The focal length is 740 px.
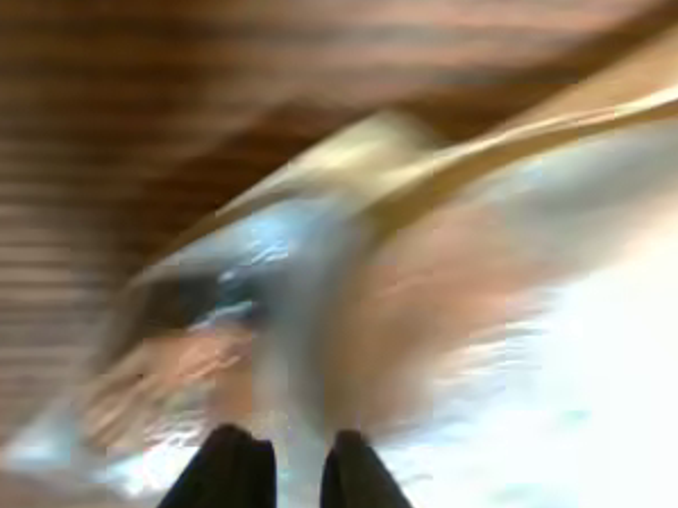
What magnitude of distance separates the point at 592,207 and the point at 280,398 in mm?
59

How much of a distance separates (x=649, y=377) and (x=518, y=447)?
0.086 feet

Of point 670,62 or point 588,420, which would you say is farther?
point 588,420

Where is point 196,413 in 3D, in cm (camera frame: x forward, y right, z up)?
(12.5, -2.4, -2.7)

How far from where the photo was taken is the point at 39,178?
105 millimetres

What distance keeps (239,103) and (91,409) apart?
0.062 metres

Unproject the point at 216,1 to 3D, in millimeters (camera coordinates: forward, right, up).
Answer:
(94, -16, 33)

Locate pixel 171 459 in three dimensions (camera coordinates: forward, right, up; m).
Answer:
(0.131, -0.030, -0.036)

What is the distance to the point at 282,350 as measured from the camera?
0.399ft

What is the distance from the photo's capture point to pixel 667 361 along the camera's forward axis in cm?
13.4

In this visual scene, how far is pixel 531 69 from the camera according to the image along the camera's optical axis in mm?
105

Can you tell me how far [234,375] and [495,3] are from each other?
70mm

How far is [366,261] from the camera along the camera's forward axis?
11.6 centimetres

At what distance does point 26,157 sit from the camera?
0.103 metres

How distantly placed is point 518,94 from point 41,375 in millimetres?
90

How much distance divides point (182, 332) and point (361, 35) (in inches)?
2.18

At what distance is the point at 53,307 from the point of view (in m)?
0.117

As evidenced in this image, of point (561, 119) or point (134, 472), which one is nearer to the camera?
point (561, 119)

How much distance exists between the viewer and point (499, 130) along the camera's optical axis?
11.0 centimetres

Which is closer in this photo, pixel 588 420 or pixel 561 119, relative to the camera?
pixel 561 119

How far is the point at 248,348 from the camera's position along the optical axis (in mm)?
121
